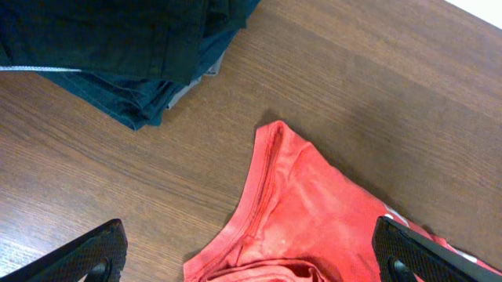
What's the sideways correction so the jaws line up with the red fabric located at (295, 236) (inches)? right 2.0
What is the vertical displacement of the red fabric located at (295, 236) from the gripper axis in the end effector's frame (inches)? down 6.3
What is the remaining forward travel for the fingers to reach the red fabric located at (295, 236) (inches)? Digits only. 5.9
